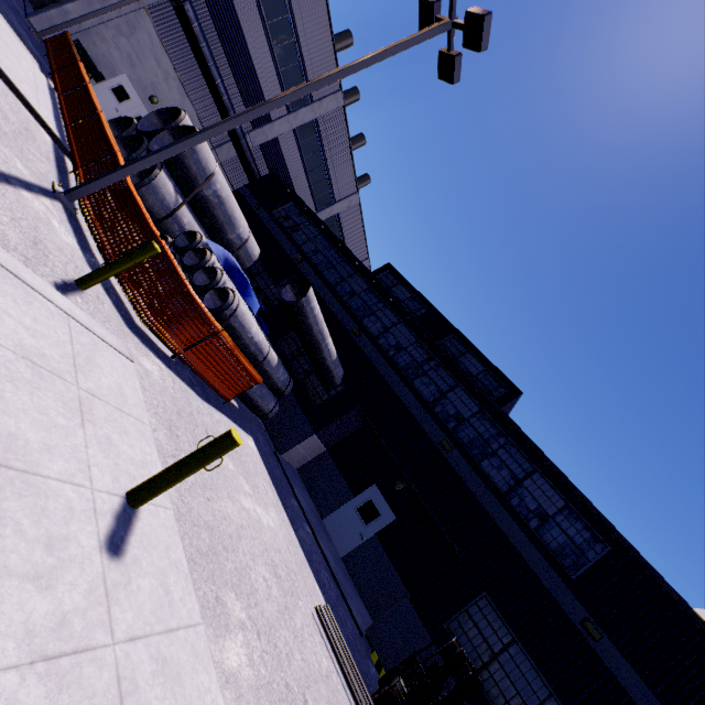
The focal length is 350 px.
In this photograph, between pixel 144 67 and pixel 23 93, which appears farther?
pixel 144 67

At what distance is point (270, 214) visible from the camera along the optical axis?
2142 cm

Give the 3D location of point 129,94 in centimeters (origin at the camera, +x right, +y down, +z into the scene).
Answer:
(-1248, -1445, 1972)

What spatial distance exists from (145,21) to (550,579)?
29669 millimetres

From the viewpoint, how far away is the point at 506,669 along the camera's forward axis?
9352 mm

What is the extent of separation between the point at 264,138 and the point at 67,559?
1096 inches

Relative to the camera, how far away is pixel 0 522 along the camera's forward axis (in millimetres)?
2266

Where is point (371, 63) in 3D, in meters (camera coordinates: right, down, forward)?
(0.46, -6.87, 8.38)

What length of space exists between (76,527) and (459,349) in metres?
17.1

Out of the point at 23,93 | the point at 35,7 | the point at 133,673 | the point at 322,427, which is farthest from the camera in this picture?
the point at 35,7

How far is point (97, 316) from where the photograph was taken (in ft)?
18.4

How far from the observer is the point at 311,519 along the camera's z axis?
11.9m

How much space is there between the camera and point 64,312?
4441mm

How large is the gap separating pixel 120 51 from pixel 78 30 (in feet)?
5.77

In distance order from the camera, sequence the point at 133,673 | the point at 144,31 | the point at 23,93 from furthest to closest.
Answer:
the point at 144,31
the point at 23,93
the point at 133,673

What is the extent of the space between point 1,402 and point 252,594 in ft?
13.9

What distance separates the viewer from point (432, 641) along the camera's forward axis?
9.73 metres

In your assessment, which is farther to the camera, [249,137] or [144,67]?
[249,137]

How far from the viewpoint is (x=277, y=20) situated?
20812 millimetres

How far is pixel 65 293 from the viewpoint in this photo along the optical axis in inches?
200

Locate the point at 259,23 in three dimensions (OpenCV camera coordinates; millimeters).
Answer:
(-5397, -19064, 20438)

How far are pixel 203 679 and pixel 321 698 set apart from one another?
11.1 ft

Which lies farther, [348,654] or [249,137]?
[249,137]
